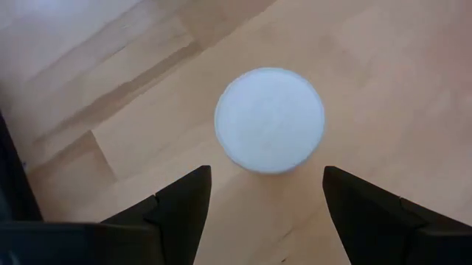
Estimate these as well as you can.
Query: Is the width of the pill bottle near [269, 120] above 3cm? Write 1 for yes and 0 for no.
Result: 1
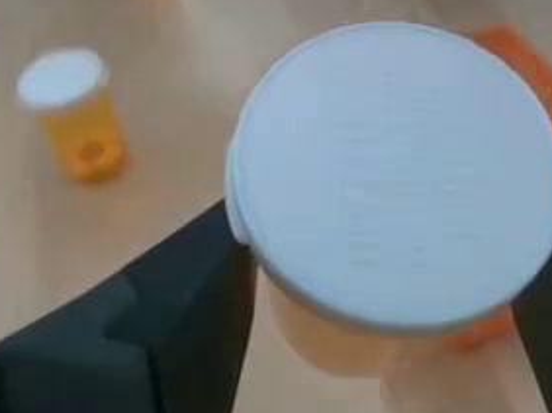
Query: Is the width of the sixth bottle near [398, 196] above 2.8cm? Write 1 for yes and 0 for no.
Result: 1
